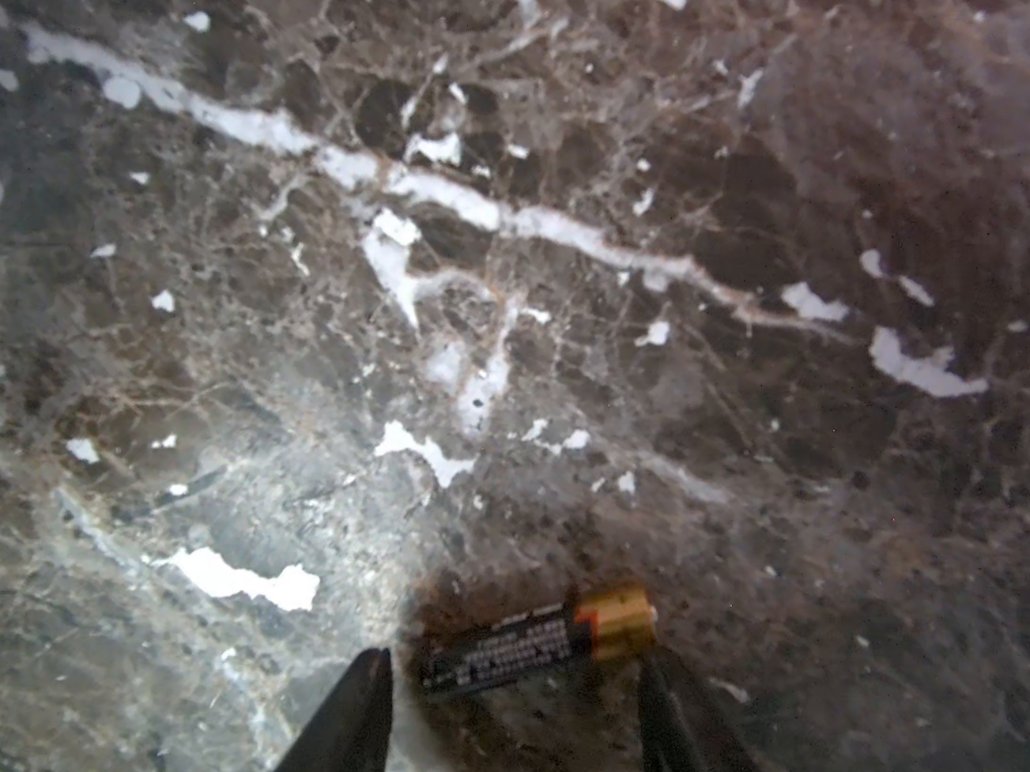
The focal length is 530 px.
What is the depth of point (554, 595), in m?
0.103
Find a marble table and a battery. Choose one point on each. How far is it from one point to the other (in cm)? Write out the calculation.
Marble table: pixel (499, 209), depth ≈ 10.3 cm
Battery: pixel (536, 651), depth ≈ 9.5 cm
Difference in the image plane ≈ 7.6 cm
Depth difference = 10.3 - 9.5 = 0.8 cm
Total distance = √(difference in the image plane² + depth difference²) = √(7.6² + 0.8²) = 7.6 cm
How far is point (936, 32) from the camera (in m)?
0.097
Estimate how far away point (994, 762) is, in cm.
9.6
